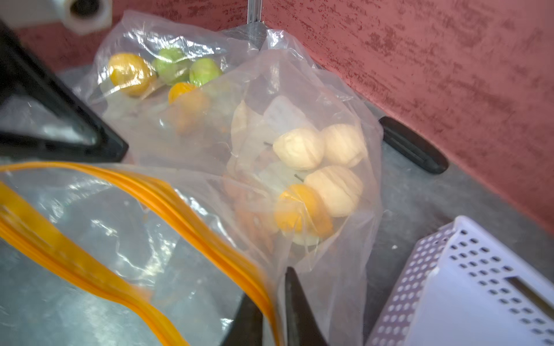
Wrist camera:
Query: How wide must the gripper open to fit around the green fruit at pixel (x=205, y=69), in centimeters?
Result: 5.7 centimeters wide.
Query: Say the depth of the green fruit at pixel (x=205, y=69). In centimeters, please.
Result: Approximately 37.3 centimeters.
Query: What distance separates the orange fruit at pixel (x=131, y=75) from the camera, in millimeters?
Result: 354 millimeters.
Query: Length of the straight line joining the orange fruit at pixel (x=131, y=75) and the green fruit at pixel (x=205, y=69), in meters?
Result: I'd say 0.130 meters.
